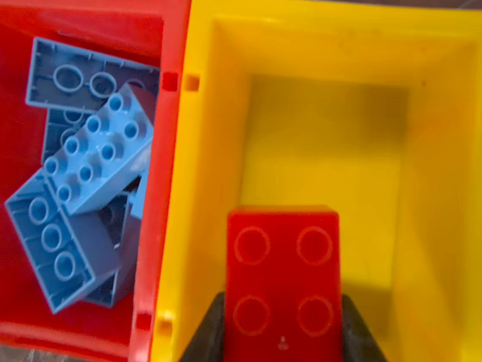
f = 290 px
Camera-relative depth: does the blue lego located at [104, 155] move closer or farther to get to the red lego located at [282, 312]?
closer
Toward the blue lego located at [104, 155]: must the yellow bin located at [342, 105] shift left or right in the frame?
left
Camera-relative depth: does the blue studded plastic brick located at [69, 249] move closer or farther to get to the red lego located at [282, 312]?
closer
Relative to the camera, is the red lego located at [282, 312] closer or farther than the yellow bin located at [342, 105]?
closer
Which vertical direction in the frame gets the red lego located at [282, 312] over to the yellow bin located at [342, 105]?
up
Looking at the picture, would you say the red lego located at [282, 312] is left or right of the blue studded plastic brick located at [69, 249]?
right
